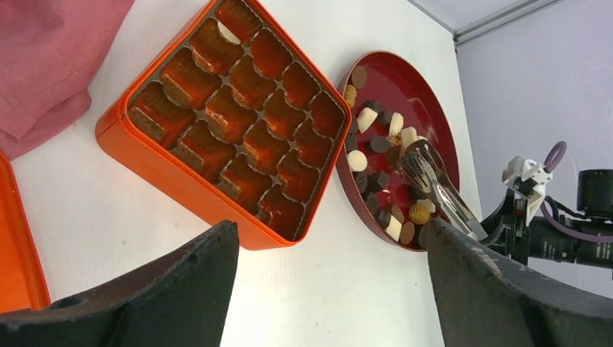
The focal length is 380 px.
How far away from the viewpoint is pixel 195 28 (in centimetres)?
31.9

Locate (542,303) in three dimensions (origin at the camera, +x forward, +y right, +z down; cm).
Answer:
(6.7, 4.4, 2.4)

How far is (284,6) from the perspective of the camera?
478mm

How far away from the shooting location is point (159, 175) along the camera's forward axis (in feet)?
0.998

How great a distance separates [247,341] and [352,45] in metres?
0.418

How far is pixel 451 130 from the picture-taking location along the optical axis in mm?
733

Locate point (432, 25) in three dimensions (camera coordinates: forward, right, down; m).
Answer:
(0.768, 0.258, -0.304)

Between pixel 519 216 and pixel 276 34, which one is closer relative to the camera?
pixel 276 34

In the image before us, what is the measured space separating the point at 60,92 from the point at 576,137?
0.821m

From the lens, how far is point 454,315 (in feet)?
0.359

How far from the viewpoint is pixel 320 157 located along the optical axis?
40.2cm

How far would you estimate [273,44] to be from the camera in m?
0.386

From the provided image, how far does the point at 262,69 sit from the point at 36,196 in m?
0.223

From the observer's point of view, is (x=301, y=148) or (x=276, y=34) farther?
(x=301, y=148)

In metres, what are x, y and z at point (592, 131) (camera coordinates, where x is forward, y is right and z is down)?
(0.690, 0.548, -0.081)

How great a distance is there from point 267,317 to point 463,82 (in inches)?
29.74

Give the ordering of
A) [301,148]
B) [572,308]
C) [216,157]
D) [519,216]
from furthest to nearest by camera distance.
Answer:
[519,216] → [301,148] → [216,157] → [572,308]

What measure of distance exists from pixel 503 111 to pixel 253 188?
690 millimetres

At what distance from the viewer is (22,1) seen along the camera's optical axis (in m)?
0.265

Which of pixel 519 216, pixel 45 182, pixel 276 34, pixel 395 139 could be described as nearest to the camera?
pixel 45 182

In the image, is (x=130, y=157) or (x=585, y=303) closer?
(x=585, y=303)

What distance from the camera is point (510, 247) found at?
0.472 meters

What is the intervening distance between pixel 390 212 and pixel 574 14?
60.6cm
